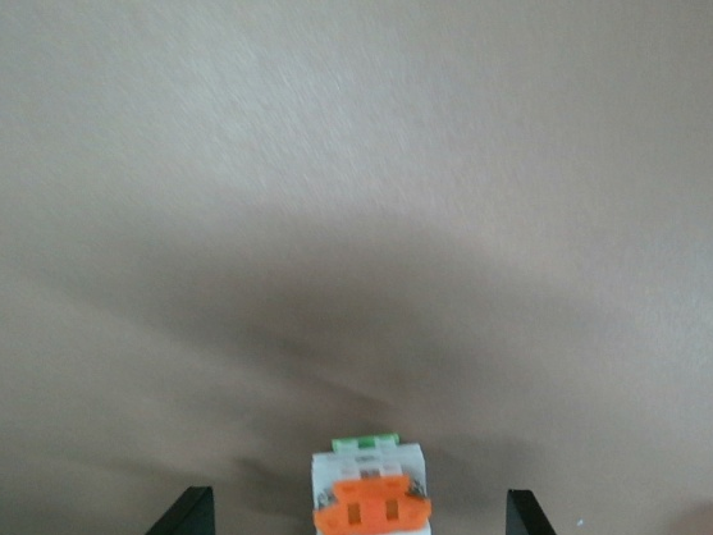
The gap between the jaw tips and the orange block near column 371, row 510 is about 12 millimetres.
